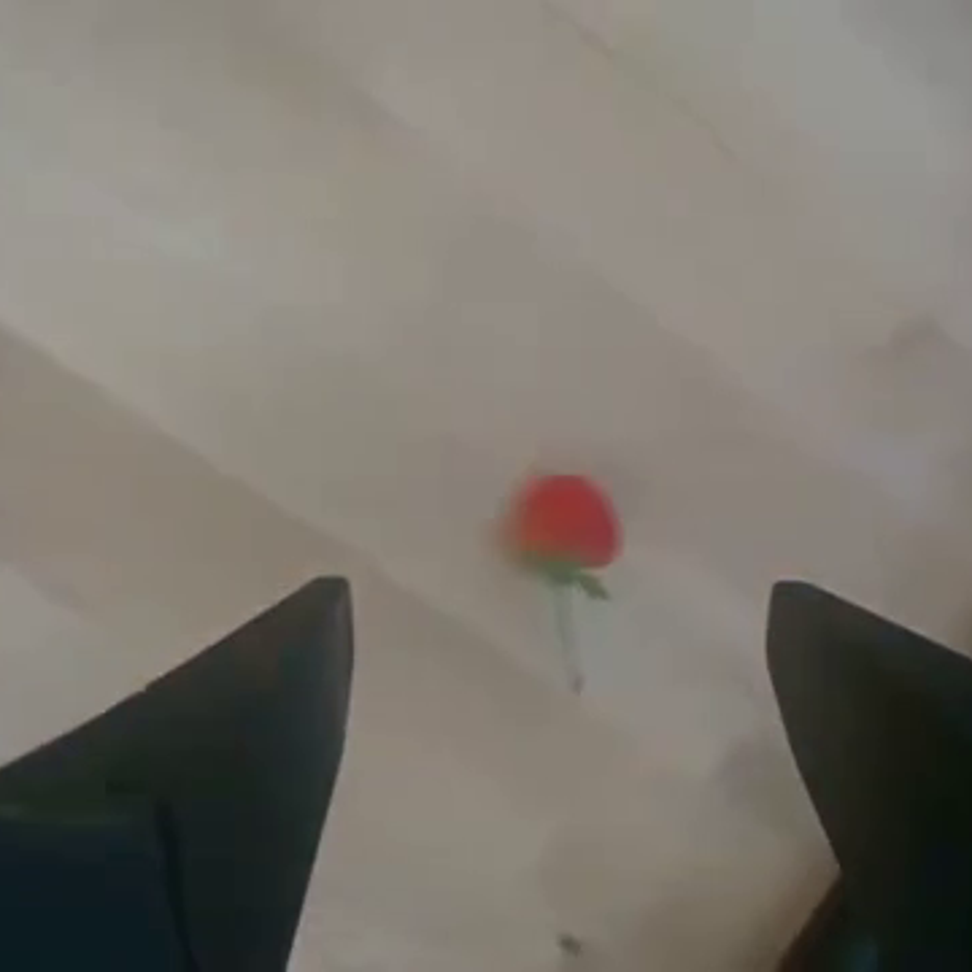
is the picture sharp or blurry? pretty blurry
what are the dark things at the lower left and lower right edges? the gripper's fingers
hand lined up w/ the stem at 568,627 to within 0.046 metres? no
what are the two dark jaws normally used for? gripping and picking things up
